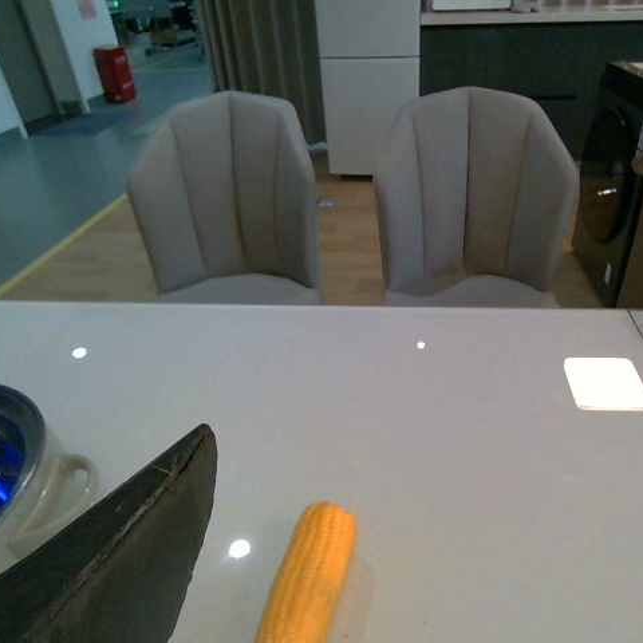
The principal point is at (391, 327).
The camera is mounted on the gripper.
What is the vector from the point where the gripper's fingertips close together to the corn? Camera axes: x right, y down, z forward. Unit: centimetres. (-6.5, 15.5, 28.5)
